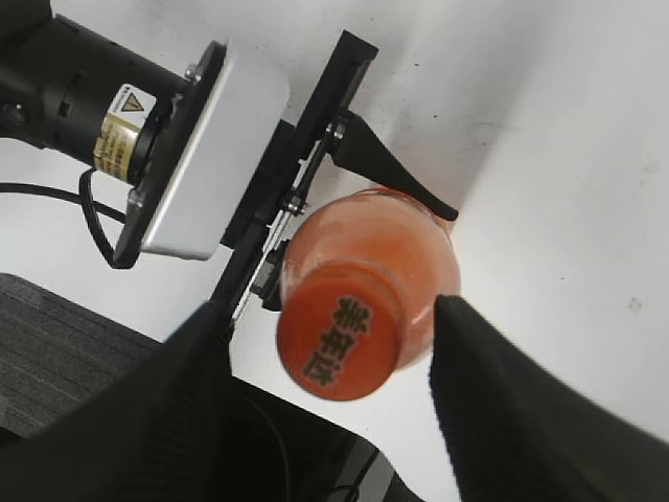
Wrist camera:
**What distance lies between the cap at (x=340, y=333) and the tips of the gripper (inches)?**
It measures 0.4 in.

